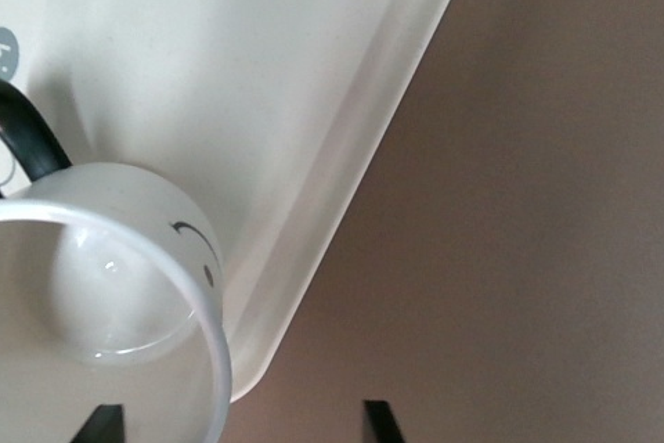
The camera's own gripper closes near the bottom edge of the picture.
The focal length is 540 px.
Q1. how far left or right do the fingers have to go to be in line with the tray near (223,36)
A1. Left: 1.0 cm.

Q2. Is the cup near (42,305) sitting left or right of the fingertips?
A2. Left.

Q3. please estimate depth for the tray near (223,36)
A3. 19.9 cm.

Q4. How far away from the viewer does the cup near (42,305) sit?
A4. 21.4 cm.

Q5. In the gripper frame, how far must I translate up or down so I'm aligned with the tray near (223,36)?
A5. Up: 12.7 cm.

